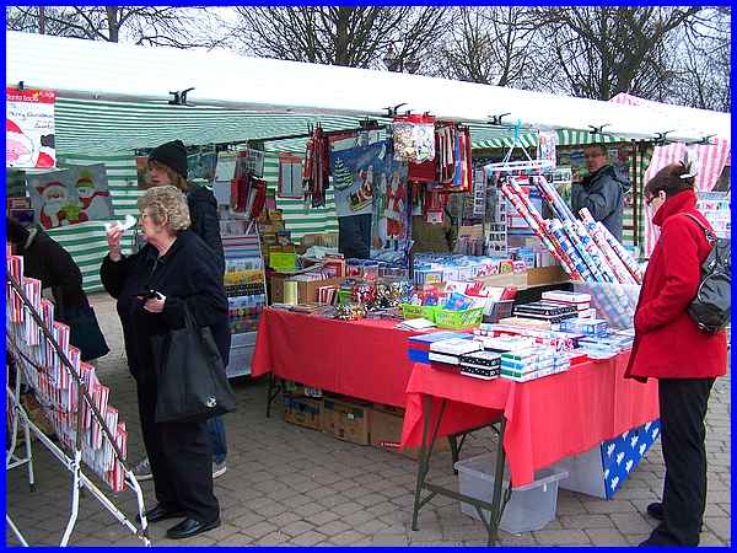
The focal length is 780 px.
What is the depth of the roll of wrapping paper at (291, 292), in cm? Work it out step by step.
Edge pixels: (290, 279), (290, 305)
Real size ≈ 17.7 cm
Size in the image = 305 − 279 = 26 px
Distance from the camera = focal length × real size ÷ size in the image = 780 × 17.7 ÷ 26 = 531.0 cm
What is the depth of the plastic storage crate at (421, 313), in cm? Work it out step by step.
Edge pixels: (401, 309), (436, 314)
Real size ≈ 20.2 cm
Size in the image = √((436 − 401)² + (314 − 309)²) = 35 px
Distance from the camera = focal length × real size ÷ size in the image = 780 × 20.2 ÷ 35 = 450.2 cm
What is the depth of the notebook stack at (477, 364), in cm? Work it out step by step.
Edge pixels: (458, 365), (500, 364)
Real size ≈ 17.2 cm
Size in the image = √((500 − 458)² + (365 − 364)²) = 42 px
Distance from the camera = focal length × real size ÷ size in the image = 780 × 17.2 ÷ 42 = 319.4 cm
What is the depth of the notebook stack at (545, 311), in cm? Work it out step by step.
Edge pixels: (513, 309), (578, 315)
Real size ≈ 33.4 cm
Size in the image = √((578 − 513)² + (315 − 309)²) = 65 px
Distance from the camera = focal length × real size ÷ size in the image = 780 × 33.4 ÷ 65 = 400.8 cm
